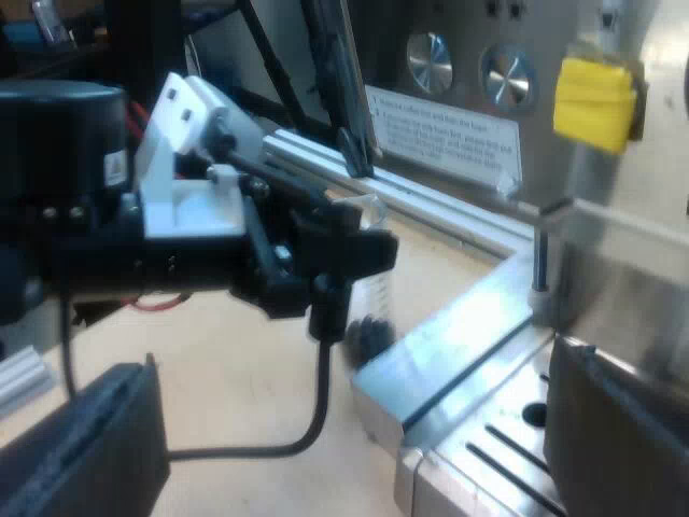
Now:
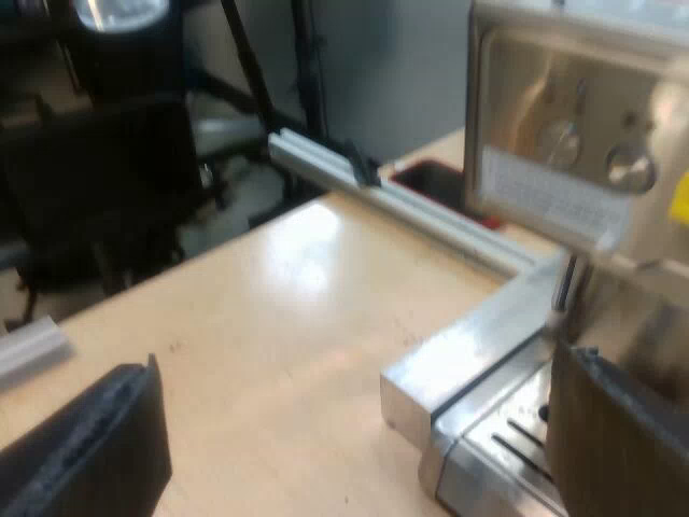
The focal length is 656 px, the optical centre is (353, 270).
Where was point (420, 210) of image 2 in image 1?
[414, 197]
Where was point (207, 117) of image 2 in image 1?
hidden
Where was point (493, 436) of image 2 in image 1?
[467, 445]
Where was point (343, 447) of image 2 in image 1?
[318, 467]
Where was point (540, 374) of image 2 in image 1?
[526, 368]
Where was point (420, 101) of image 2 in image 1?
hidden
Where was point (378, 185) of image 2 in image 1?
[370, 175]
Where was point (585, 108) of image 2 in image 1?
[443, 8]
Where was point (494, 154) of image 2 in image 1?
[374, 96]
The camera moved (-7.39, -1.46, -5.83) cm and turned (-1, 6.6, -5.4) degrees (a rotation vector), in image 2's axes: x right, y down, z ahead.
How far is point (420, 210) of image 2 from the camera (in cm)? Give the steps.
Match in image 1: (414, 197)
Lens distortion: small
Corrected for the turn = (414, 197) rotated by (1, -6.6, 5.4) degrees = (346, 188)
Shift in x = 346 - 420 = -74 px
Pixels from centre = 346 - 353 = -7 px
Depth = (focal length · move right - pixels from centre · move ahead) / shift = (656 · (-7.39) - (-7) · (-5.83)) / (-74) = (-4847.84 - 40.81) / (-74) = -4888.65 / (-74) = 66.1 cm
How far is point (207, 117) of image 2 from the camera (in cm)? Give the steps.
Match in image 1: hidden, so can't triangulate
Depth ≈ 250.4 cm
